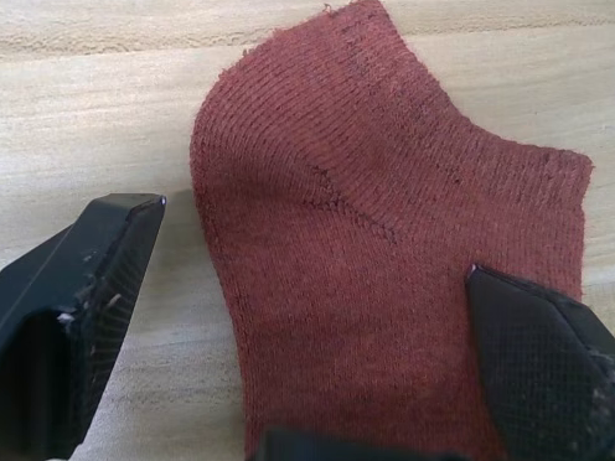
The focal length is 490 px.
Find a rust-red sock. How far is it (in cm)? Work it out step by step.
Location: (351, 193)
Edge pixels: (203, 221), (582, 237)
Apparent size = √((582 − 203)² + (237 − 221)²) = 379 px
True size ≈ 9.1 cm
Distance = focal length × true size / apparent size = 490 × 9.1 / 379 = 11.8 cm
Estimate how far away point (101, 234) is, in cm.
7.2
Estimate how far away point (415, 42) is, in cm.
13.1
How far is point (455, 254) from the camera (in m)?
0.109
